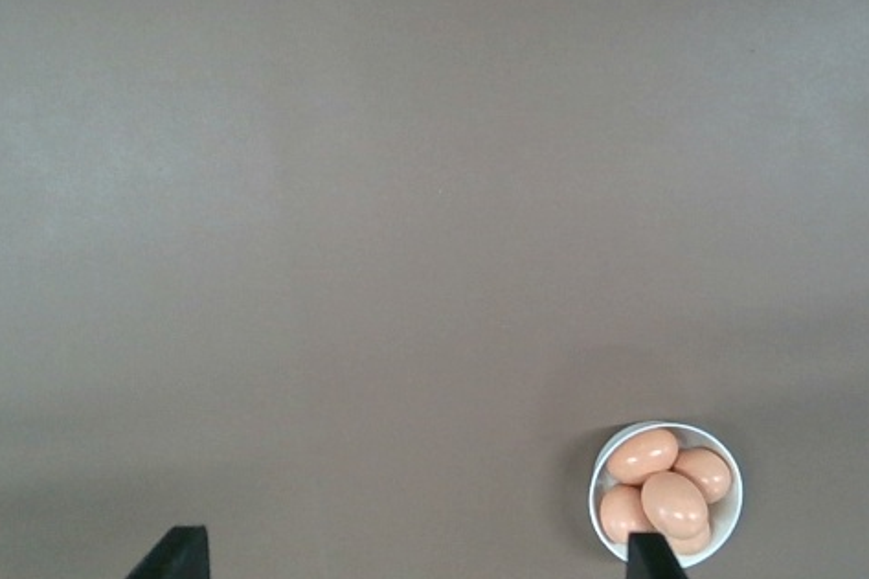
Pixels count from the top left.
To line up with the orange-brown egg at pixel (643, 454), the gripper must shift right.
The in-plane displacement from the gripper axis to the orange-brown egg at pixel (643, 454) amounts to 14.8 cm right and 11.4 cm down.
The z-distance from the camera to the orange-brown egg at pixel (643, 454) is 54.9 cm.
